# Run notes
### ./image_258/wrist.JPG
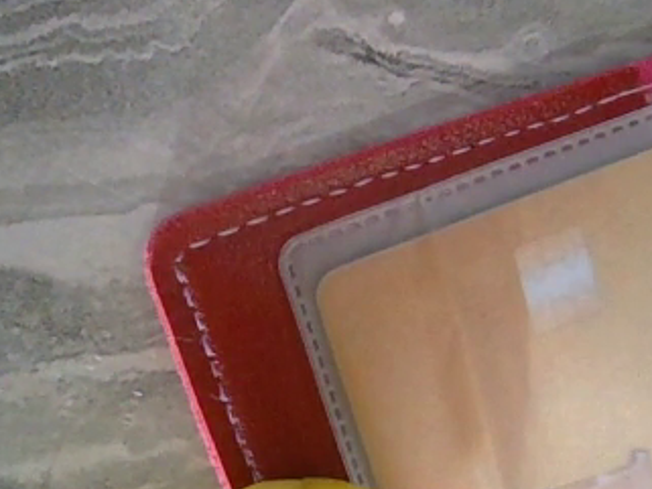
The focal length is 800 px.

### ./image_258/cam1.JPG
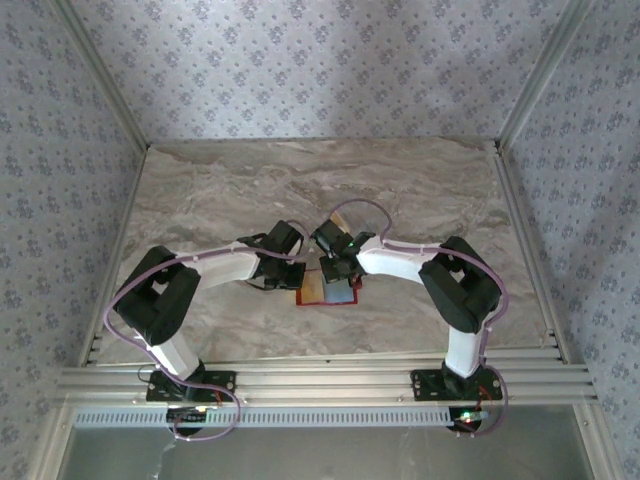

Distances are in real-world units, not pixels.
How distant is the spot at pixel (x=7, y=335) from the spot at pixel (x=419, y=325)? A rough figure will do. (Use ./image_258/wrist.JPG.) I get 0.04 m.
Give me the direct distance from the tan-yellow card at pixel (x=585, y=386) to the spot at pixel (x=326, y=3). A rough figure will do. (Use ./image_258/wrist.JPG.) Close to 0.05 m.
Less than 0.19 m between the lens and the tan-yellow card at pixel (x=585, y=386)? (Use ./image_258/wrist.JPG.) yes
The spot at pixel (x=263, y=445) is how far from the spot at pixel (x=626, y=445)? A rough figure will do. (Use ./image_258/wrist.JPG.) Straight line: 0.04 m.
